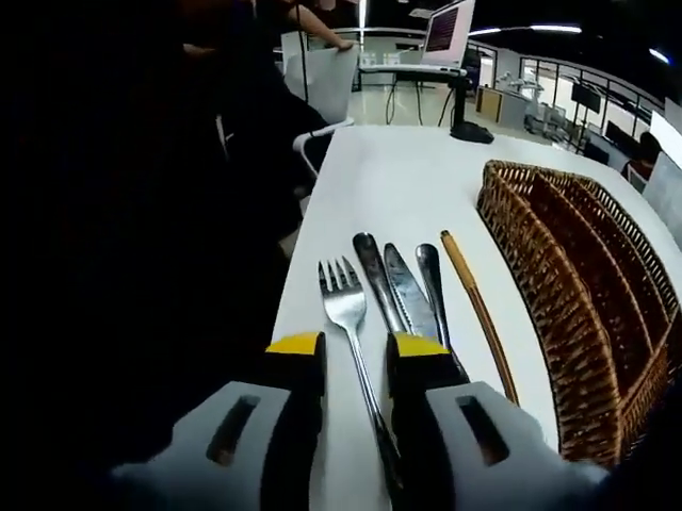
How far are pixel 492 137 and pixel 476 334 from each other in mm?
457

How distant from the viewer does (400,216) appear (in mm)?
212

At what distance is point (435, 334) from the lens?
0.12 m

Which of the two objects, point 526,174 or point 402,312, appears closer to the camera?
point 402,312

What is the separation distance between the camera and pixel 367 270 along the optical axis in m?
0.17

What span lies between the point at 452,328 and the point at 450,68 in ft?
1.82

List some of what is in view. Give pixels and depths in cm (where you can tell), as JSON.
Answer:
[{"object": "spoon", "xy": [428, 279], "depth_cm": 15.5}, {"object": "wooden stick", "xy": [476, 309], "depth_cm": 13.3}, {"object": "white table", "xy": [405, 191], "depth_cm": 24.8}, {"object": "fork", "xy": [353, 333], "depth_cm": 12.4}, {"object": "knives", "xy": [401, 293], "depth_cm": 14.7}, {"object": "wicker tray", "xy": [581, 287]}]

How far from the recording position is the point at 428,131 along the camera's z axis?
44.3cm

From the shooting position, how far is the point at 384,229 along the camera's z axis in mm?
200

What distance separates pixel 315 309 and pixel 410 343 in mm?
70

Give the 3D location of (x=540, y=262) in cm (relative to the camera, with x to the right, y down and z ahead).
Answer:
(13.2, 1.8, 11.6)

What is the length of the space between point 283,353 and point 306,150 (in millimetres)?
663

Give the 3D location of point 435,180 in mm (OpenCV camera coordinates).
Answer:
(105, -72, 267)

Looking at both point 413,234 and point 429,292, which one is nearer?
point 429,292

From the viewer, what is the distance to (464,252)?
17.2 cm

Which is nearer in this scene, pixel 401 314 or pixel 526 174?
pixel 401 314

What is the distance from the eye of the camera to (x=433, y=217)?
0.21 m

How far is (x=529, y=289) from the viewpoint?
0.13 m
